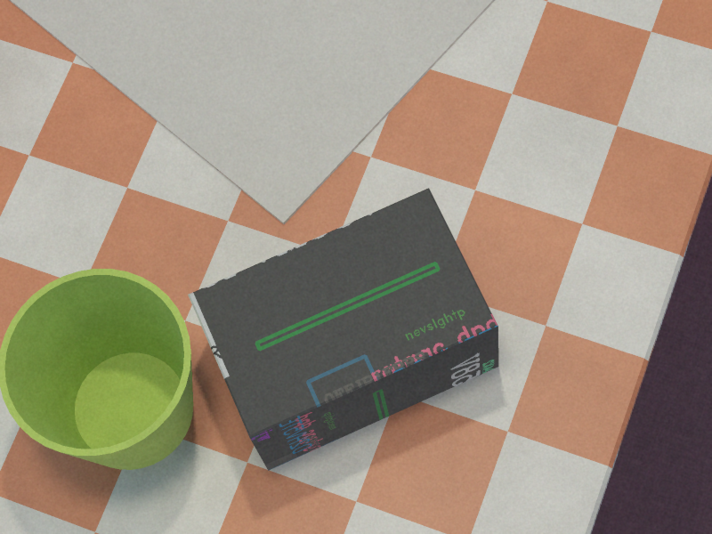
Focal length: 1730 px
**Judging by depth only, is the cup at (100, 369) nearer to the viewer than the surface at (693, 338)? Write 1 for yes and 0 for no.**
1

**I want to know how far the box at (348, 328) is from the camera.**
76.0 centimetres

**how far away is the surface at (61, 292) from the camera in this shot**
76.7 centimetres

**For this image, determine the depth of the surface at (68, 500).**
81.0 centimetres

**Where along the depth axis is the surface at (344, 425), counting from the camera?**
79.3 centimetres

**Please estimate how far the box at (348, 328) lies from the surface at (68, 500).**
16.3 centimetres

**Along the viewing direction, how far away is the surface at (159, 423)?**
73.6 centimetres

